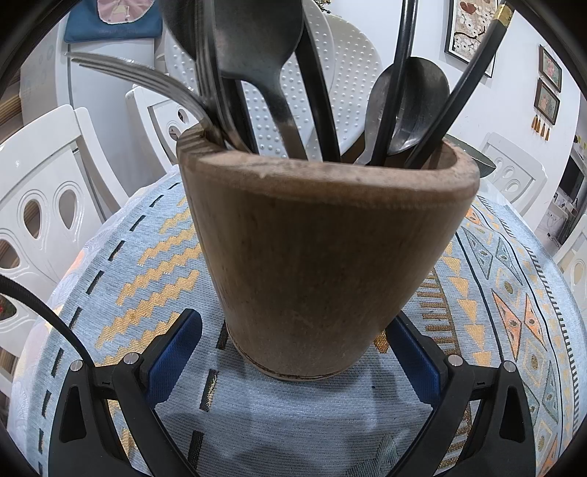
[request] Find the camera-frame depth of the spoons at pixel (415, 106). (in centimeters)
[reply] 6.5 cm
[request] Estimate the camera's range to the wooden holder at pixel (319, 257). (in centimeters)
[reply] 4.2 cm
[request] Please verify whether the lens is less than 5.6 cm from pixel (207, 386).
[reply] No
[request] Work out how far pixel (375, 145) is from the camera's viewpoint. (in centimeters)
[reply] 7.8 cm
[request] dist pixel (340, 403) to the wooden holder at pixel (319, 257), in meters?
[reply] 0.110 m
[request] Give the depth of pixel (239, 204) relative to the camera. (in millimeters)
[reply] 38 mm
